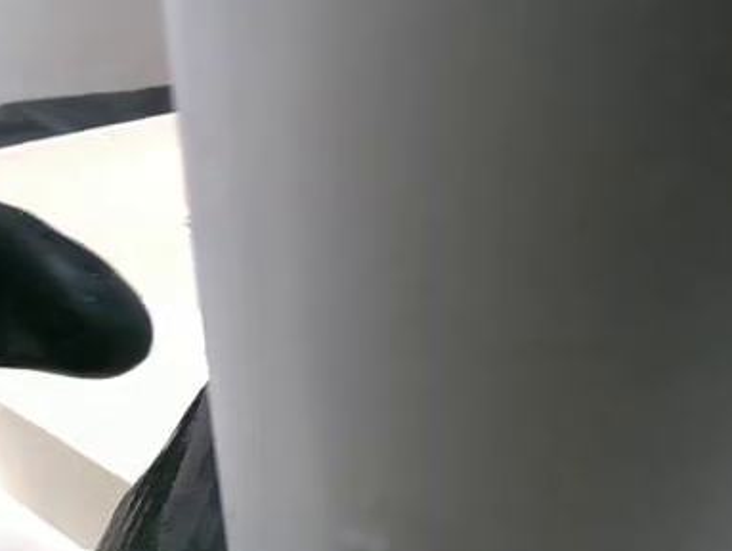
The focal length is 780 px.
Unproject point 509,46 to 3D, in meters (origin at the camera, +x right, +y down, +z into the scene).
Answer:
(0.008, -0.013, 0.044)

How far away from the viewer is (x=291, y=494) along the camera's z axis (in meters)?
0.062

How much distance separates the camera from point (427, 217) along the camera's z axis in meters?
0.049

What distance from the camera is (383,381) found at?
5.4 centimetres

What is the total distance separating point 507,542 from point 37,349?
3.91 inches

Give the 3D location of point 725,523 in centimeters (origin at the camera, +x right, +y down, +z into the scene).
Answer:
(2.6, 1.8, 5.4)

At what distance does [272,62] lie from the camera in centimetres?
5.1

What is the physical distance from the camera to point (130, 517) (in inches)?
2.74

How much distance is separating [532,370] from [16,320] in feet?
0.342

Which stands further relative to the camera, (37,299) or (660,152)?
(37,299)

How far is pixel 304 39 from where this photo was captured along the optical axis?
0.161ft

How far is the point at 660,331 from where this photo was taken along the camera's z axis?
4.9 centimetres

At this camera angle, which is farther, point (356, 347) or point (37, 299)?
point (37, 299)

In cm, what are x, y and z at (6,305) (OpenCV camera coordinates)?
(-5.9, 0.5, 12.9)

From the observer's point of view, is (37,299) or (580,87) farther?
(37,299)

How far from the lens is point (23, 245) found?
0.127 m

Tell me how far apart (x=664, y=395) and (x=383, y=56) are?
2.8cm

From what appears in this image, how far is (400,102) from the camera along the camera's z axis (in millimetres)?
47
